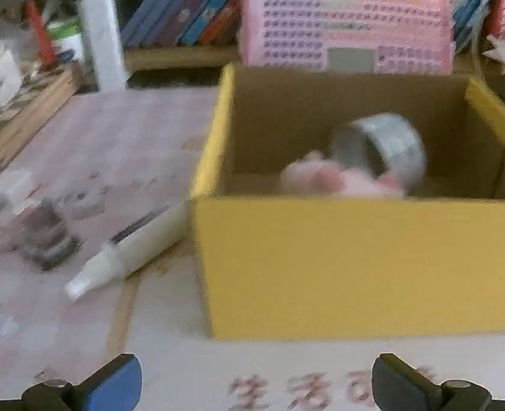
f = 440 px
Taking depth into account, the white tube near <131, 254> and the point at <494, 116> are 0.323 metres apart.
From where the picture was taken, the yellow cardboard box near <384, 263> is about 0.248 metres away.
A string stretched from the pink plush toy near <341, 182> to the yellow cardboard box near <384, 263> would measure 0.077 metres.
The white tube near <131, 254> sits 0.339 metres from the camera.
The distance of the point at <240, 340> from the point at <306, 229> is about 0.107 metres.
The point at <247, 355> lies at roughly 0.288 metres from the camera.
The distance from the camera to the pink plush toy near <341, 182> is 0.306 metres.
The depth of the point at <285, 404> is 0.257 metres.
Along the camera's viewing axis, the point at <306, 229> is 0.235 metres out.
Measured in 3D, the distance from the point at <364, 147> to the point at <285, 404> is 0.220 metres.
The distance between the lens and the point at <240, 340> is 0.297 metres.
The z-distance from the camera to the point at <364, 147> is 0.373 metres.
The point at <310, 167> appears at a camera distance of 0.342 metres.
